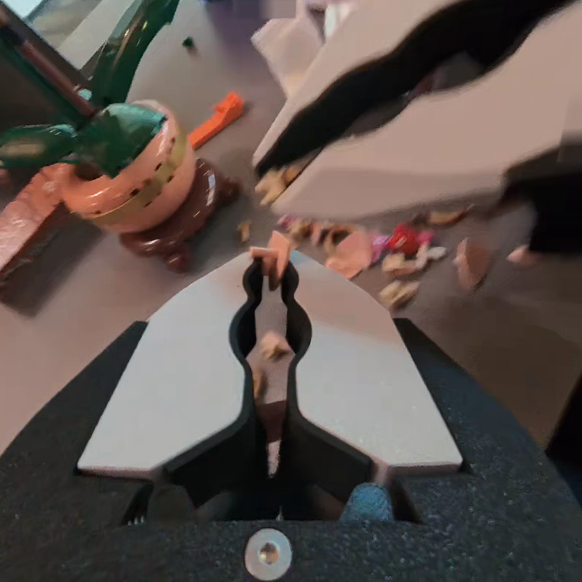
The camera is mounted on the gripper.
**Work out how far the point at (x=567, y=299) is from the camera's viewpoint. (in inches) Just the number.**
6.2

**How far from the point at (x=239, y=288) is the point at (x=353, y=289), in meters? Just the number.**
0.031

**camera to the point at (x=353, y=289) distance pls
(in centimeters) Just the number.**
10.7

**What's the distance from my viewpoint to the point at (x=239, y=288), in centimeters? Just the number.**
10.6

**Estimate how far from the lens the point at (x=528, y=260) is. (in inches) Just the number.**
6.7

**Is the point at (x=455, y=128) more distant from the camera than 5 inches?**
No

